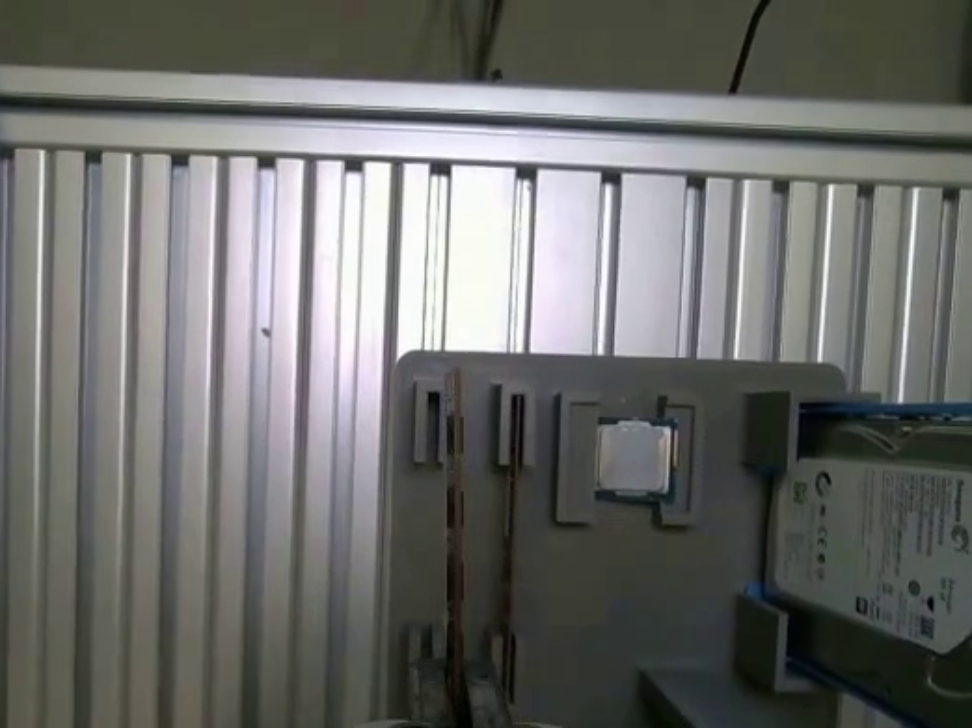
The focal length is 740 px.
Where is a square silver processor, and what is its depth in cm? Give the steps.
Position in the image: (632, 445)
Opposite edges: (596, 458), (671, 458)
Size in the image = 671 - 596 = 75 px
Actual size: about 3.2 cm
Distance = focal length * actual size / size in the image = 740 * 3.2 / 75 = 31.6 cm
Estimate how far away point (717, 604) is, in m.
0.337
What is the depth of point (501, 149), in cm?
33.4
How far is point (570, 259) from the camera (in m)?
0.336
